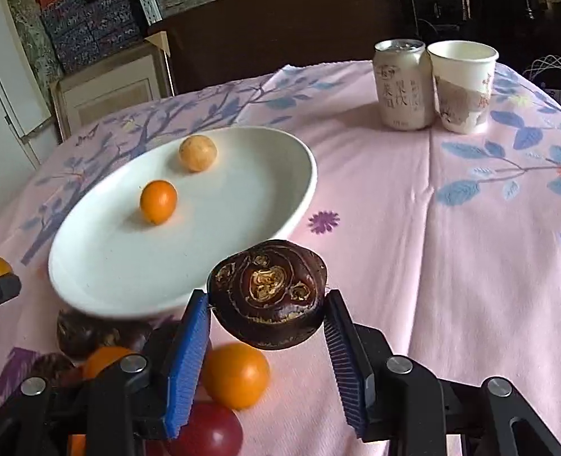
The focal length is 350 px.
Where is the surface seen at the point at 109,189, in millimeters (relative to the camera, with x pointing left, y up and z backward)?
(194, 42, -358)

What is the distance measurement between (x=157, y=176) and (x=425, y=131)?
0.305m

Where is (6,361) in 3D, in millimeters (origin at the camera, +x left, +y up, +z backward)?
(254, -130, -230)

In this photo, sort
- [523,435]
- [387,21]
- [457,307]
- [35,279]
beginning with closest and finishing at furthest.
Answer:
[523,435] → [457,307] → [35,279] → [387,21]

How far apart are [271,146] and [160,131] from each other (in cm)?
26.1

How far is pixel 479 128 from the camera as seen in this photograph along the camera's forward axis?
11.95 inches

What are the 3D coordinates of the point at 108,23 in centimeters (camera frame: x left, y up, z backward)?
(72.2, 85.5, -113.7)

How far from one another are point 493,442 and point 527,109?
15.16 inches

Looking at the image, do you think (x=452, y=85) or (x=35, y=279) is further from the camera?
(x=35, y=279)

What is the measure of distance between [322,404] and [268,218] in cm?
15.7

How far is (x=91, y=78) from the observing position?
1.176 m

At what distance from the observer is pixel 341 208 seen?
28.0 cm

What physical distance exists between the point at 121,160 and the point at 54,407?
0.465 meters

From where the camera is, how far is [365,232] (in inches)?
10.02

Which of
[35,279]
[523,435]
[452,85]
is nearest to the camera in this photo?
[523,435]

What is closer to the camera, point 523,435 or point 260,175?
point 523,435

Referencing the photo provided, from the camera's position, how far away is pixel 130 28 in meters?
1.149

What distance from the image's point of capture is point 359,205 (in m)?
0.277

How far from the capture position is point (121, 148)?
499 millimetres

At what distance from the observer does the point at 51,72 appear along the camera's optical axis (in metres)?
1.263

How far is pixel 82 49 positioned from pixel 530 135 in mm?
1653

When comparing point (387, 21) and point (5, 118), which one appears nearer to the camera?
point (387, 21)

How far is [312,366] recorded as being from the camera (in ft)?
0.616
